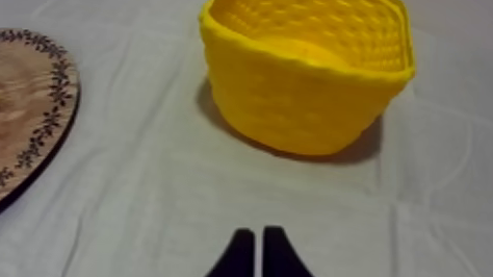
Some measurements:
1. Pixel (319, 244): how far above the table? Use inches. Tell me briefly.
It's 0.0 inches up.
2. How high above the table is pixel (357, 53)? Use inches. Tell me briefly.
Its height is 0.9 inches.
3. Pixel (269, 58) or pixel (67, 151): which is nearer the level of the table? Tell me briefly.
It's pixel (67, 151).
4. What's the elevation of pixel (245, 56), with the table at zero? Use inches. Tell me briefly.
It's 3.8 inches up.
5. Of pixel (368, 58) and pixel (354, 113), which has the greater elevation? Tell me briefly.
It's pixel (354, 113).
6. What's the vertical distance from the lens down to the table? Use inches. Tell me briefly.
It's 10.3 inches up.
